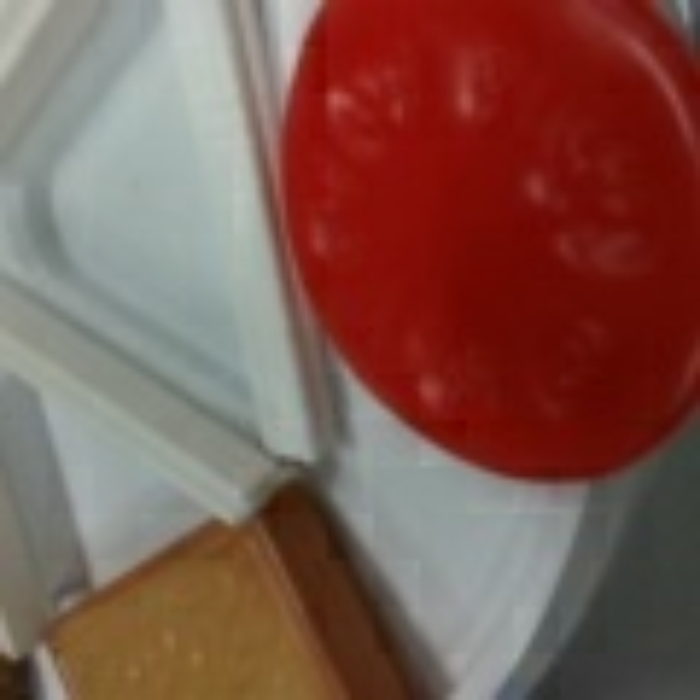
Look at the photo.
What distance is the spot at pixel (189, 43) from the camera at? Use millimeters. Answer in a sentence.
Seen from the camera, the spot at pixel (189, 43) lies at a depth of 124 millimeters.
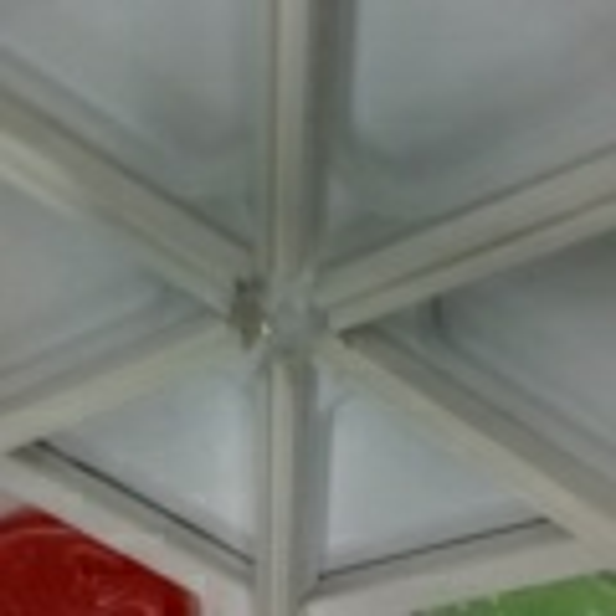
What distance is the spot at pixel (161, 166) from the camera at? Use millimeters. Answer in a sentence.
Seen from the camera, the spot at pixel (161, 166) lies at a depth of 146 millimeters.
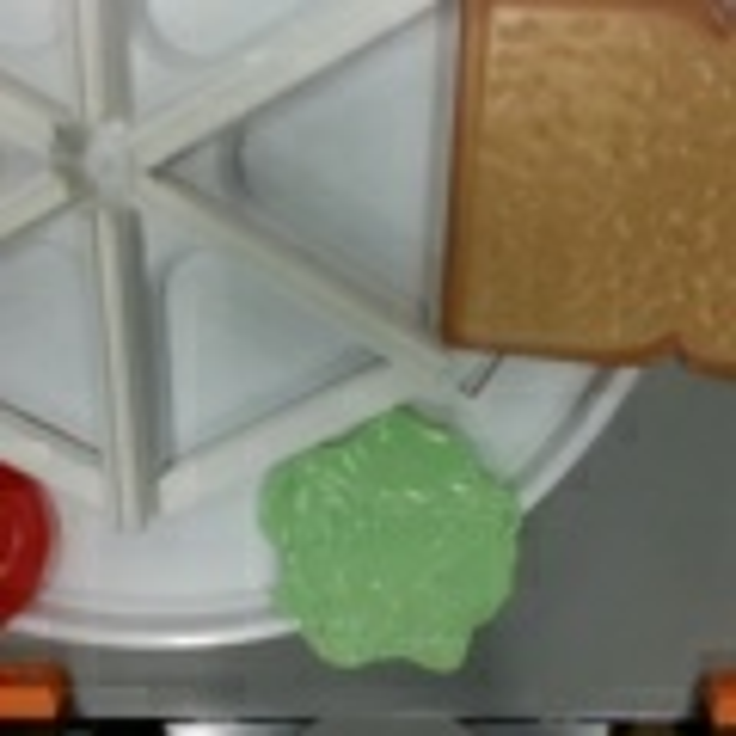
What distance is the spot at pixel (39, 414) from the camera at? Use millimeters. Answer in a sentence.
Seen from the camera, the spot at pixel (39, 414) lies at a depth of 246 millimeters.
